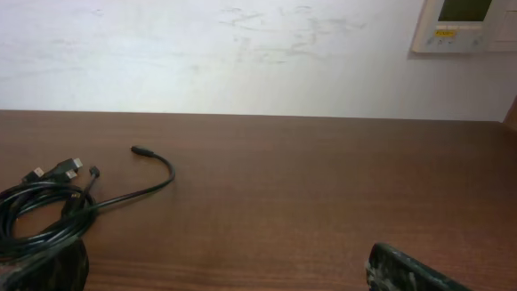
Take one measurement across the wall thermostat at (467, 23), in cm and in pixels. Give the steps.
Actual span: about 13.8 cm
Edges: (418, 23), (499, 23)
Span in the image = 499 - 418 = 81 px
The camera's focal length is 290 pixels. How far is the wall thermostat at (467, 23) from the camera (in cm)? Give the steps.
Distance from the camera = focal length * actual span / span in the image = 290 * 13.8 / 81 = 49.4 cm
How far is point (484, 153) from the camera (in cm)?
50.0
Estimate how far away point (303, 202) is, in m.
0.381
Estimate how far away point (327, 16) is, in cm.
52.9
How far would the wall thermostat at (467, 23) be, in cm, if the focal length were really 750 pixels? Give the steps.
Distance from the camera = focal length * actual span / span in the image = 750 * 13.8 / 81 = 127.8 cm
